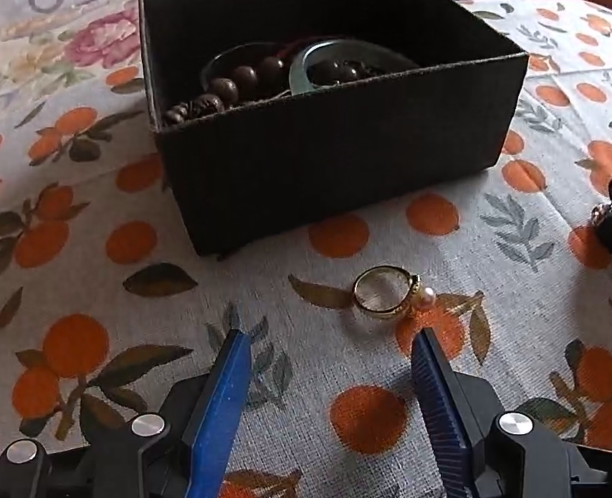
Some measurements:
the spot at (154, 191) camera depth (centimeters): 18
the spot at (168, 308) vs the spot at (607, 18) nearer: spot at (168, 308)
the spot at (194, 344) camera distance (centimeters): 13
